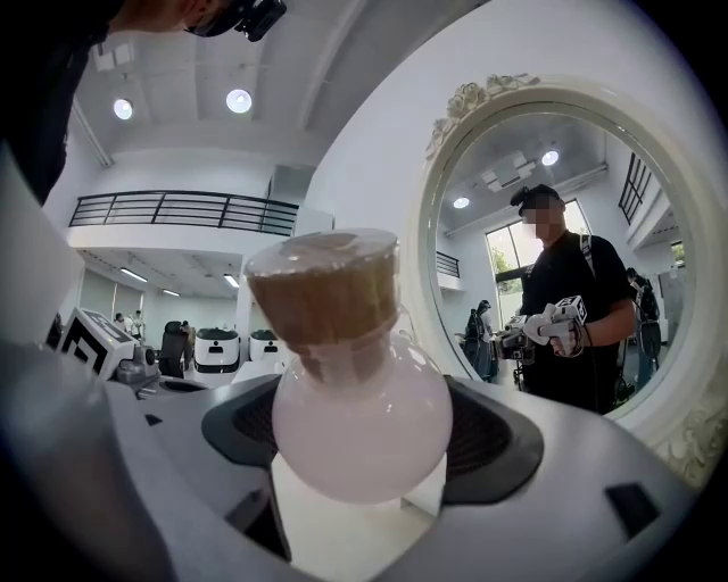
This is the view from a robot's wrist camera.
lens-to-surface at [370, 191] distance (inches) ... 27.2
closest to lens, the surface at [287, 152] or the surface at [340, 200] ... surface at [340, 200]
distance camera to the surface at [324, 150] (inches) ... 141.4
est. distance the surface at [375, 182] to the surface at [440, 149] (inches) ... 15.8
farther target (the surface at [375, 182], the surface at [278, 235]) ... surface at [278, 235]
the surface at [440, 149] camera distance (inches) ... 11.7
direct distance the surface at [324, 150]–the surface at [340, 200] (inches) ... 157.9
